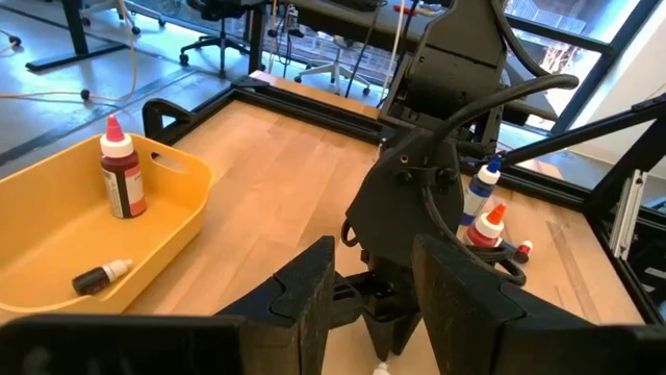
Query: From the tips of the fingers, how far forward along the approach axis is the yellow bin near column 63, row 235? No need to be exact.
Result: 211 mm
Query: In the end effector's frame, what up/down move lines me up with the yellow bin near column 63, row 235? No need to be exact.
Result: down: 107 mm
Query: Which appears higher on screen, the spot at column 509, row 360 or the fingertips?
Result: the fingertips
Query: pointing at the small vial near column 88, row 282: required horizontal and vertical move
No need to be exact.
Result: left: 234 mm, down: 126 mm
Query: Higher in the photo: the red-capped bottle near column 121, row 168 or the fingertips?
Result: the red-capped bottle near column 121, row 168
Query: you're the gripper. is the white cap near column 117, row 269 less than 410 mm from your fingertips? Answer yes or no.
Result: yes
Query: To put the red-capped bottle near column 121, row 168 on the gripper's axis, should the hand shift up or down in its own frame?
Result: down
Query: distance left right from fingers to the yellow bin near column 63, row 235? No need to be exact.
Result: left: 293 mm
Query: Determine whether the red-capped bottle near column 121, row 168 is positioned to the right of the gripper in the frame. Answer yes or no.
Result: no
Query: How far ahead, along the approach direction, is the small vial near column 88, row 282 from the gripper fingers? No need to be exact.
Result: 157 mm
